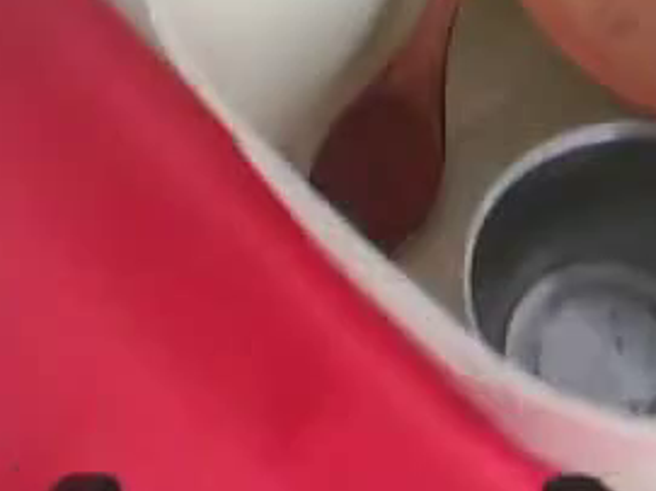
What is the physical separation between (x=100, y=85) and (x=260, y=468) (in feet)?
0.421

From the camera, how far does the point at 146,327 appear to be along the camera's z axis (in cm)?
34.5

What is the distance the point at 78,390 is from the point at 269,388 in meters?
0.056

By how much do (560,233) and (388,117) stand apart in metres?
0.066

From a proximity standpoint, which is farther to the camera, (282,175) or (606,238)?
(606,238)

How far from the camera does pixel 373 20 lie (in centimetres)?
34.0

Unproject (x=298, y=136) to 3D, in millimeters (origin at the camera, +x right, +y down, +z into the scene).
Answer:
(-8, -31, 341)

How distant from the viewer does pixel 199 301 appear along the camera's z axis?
345 millimetres

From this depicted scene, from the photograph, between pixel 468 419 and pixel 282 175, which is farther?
pixel 468 419

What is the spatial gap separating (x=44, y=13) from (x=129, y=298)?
0.327 feet

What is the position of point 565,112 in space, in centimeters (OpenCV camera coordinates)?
(7.0, -3.9, 35.2)

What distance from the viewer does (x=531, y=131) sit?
352mm

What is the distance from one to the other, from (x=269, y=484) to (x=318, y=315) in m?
0.048

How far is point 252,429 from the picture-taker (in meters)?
0.333

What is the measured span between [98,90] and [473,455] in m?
0.159

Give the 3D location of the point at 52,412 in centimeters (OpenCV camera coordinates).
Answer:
(-7.9, 4.8, 34.3)

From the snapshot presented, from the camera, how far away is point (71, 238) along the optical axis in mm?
356

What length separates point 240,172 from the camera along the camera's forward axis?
1.151 feet

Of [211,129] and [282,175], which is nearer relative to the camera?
[282,175]

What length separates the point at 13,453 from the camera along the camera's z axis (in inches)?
13.45

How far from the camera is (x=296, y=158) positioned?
0.345 meters
